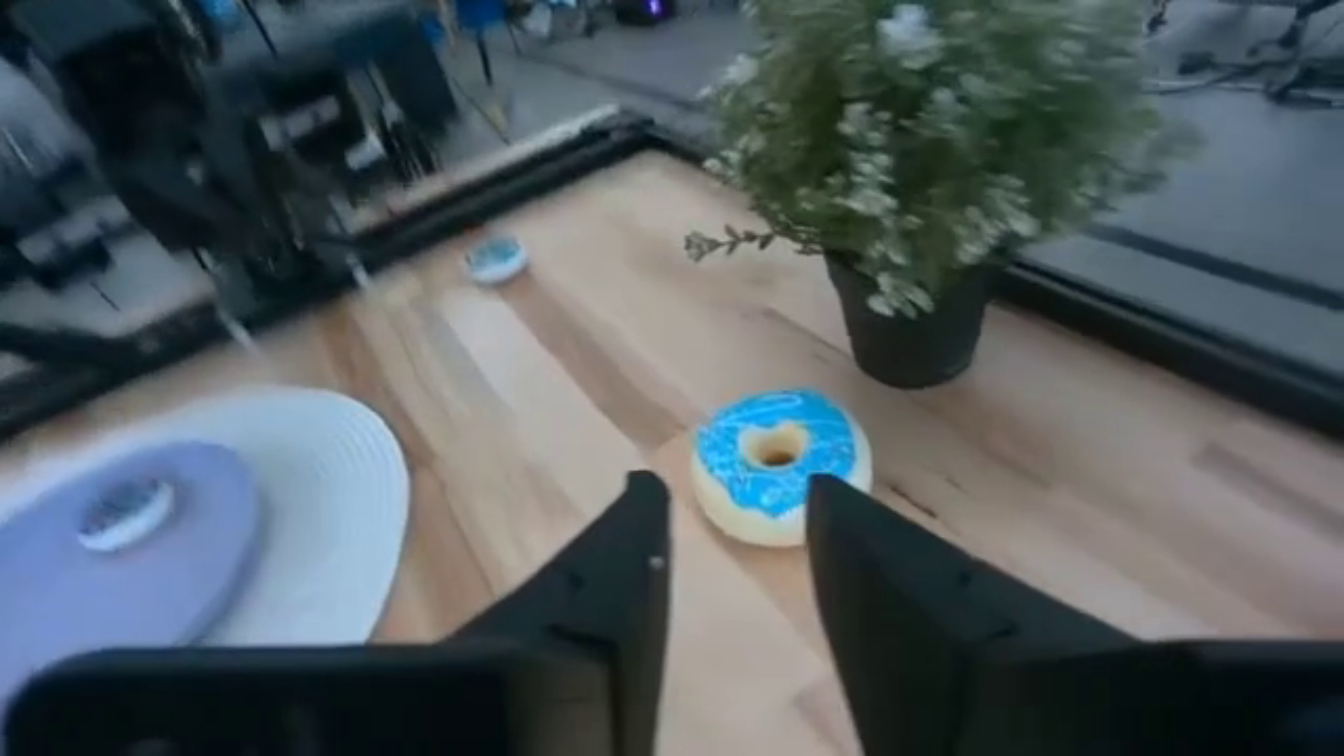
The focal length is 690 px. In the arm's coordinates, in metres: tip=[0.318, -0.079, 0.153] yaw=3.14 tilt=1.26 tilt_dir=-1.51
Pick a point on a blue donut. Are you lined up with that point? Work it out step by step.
Blue donut: at (782, 463)
Spot straight below the gripper: below the picture
Error right in the picture ≈ 0.011 m
Error up in the picture ≈ 0.148 m
Picture right, in the arm's axes = (cos(yaw), sin(yaw)) = (cos(3.14), sin(3.14)) = (-1.000, 0.002)
Picture up, in the arm's axes = (-sin(yaw), cos(yaw)) = (-0.002, -1.000)
Move = error right × picture right + error up × picture up = 0.011 × (-1.000, 0.002) + 0.148 × (-0.002, -1.000) = (-0.011, -0.148) m
New position = tip + move = (0.318, -0.079) + (-0.011, -0.148) = (0.307, -0.227) m
Length of the move = √((-0.011)² + (-0.148)²) = 0.148 m
Lined up (within 0.02 m)? 0.148 ≥ 0.02, so no
